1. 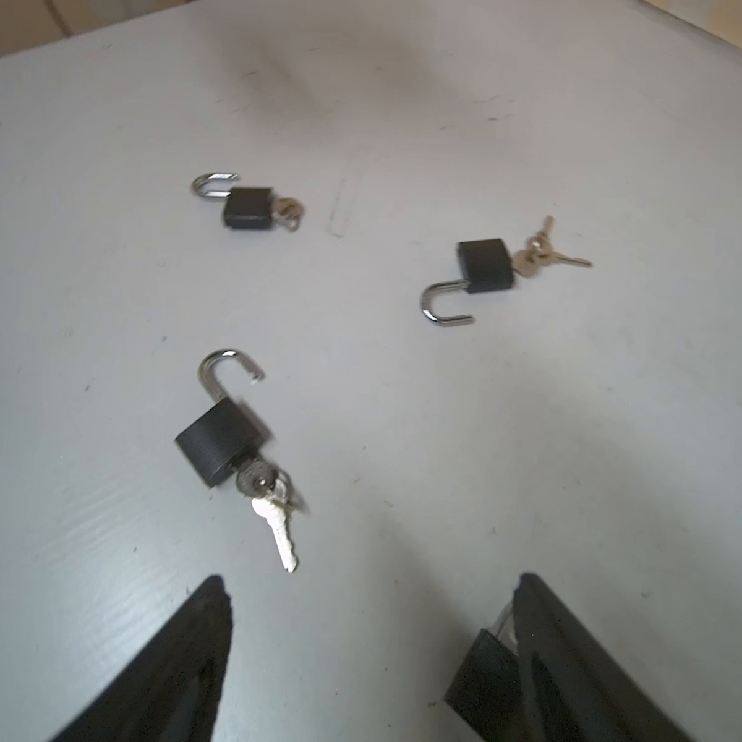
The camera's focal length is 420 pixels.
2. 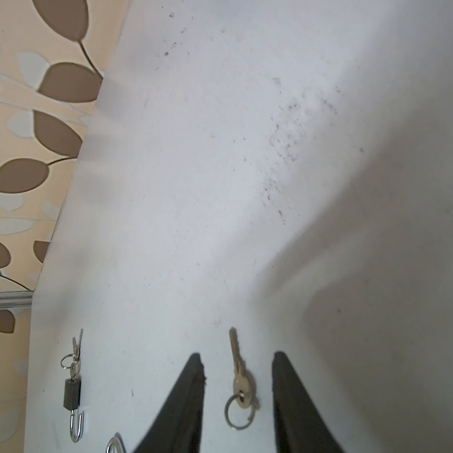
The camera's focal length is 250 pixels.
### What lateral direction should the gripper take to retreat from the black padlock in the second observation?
right

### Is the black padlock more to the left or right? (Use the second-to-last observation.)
right

